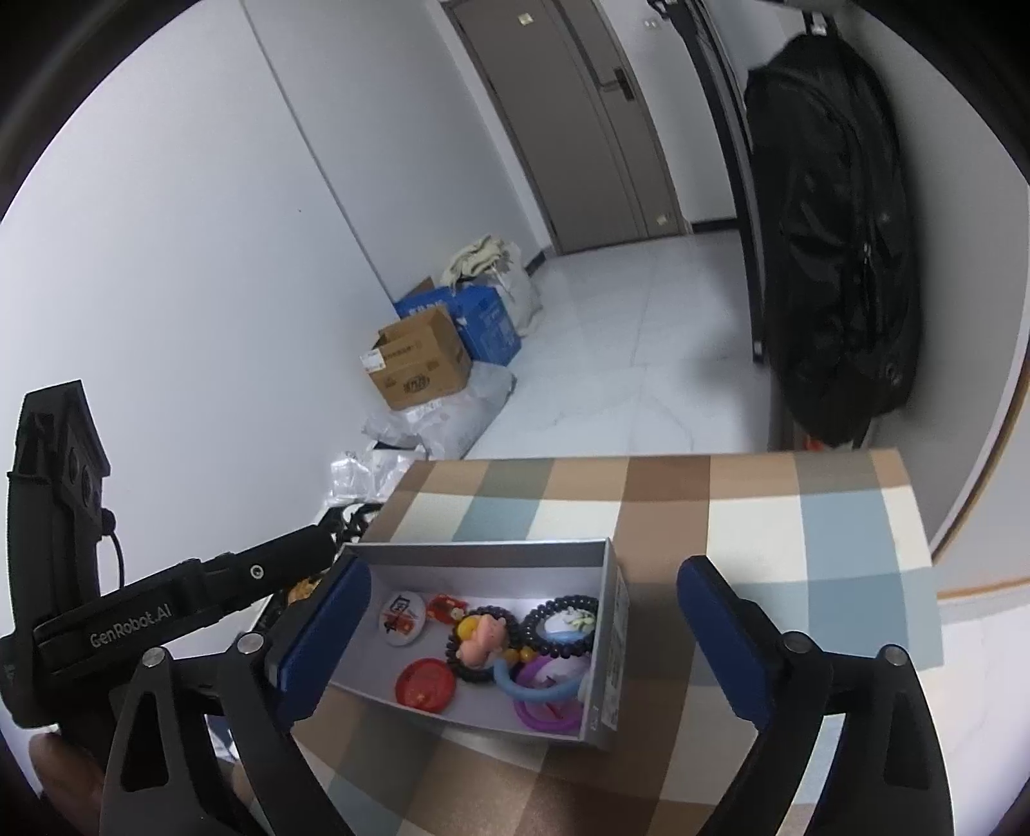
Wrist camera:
Q1. Is the width of the box located at <420, 361> above 0.57 m? (yes/no)
A1. No

Q2. Which one is more in the foreground, the box located at <420, 361> or the black bag?
A2. black bag

Q3. Quick one: depth of the red disc in meters? Roughly is fine. Digits only.
A3. 0.21

